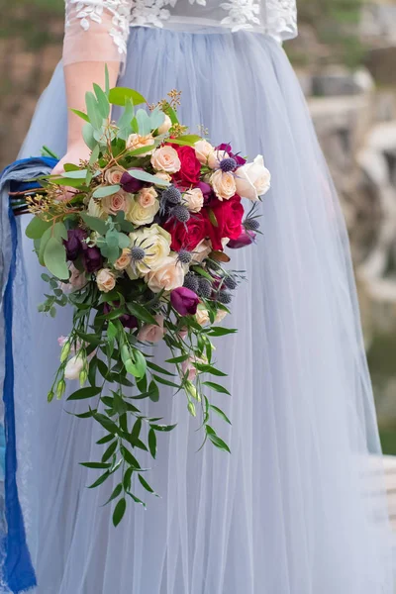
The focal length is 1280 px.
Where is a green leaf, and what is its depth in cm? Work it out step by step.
Pixel: (55, 258)
Edges: (49, 238), (62, 279)
Span in pixels = sqrt((62 - 49)**2 + (279 - 238)**2) = 43 px
True span ~ 5.5 cm
Distance from the camera = focal length * true span / span in pixels = 1280 * 5.5 / 43 = 163.7 cm
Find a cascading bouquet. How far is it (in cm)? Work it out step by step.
Pixel: (141, 270)
Edges: (117, 520), (152, 108)
Span in pixels = sqrt((152 - 117)**2 + (520 - 108)**2) = 413 px
True span ~ 53.0 cm
Distance from the camera = focal length * true span / span in pixels = 1280 * 53.0 / 413 = 164.3 cm
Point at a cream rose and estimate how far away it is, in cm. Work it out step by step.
Pixel: (151, 247)
Edges: (132, 279), (158, 225)
Span in pixels = sqrt((158 - 132)**2 + (279 - 225)**2) = 60 px
True span ~ 7.6 cm
Distance from the camera = focal length * true span / span in pixels = 1280 * 7.6 / 60 = 162.1 cm
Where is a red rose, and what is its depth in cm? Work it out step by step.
Pixel: (225, 221)
Edges: (214, 248), (236, 194)
Span in pixels = sqrt((236 - 214)**2 + (248 - 194)**2) = 58 px
True span ~ 7.5 cm
Distance from the camera = focal length * true span / span in pixels = 1280 * 7.5 / 58 = 165.5 cm
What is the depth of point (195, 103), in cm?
188.9
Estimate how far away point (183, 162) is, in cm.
162.8
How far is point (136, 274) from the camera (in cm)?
161.8
